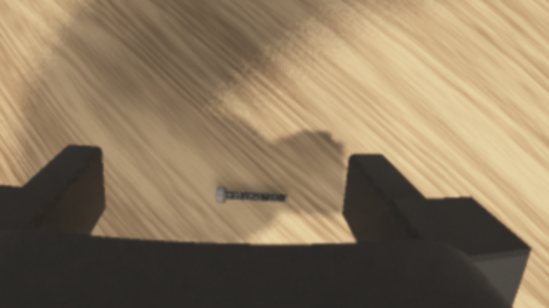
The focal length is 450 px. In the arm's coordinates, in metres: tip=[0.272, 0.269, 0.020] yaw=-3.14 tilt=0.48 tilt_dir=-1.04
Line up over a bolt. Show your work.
Bolt: at (247, 196)
Where the gripper would land: (253, 187)
Gap right in the image ≈ -0.001 m
Gap up in the image ≈ -0.003 m
Image right, in the arm's axes = (cos(yaw), sin(yaw)) = (cos(-3.14), sin(-3.14)) = (-1.000, -0.002)
Image up, in the arm's axes = (-sin(yaw), cos(yaw)) = (0.002, -1.000)
Move = gap right × image right + gap up × image up = -0.001 × (-1.000, -0.002) + (-0.003) × (0.002, -1.000) = (0.001, 0.003) m
Target = tip + move = (0.272, 0.269) + (0.001, 0.003) = (0.273, 0.272) m
Distance to move = √(0.001² + 0.003²) = 0.003 m
Lined up already (within 0.02 m)? 0.003 < 0.02, so yes
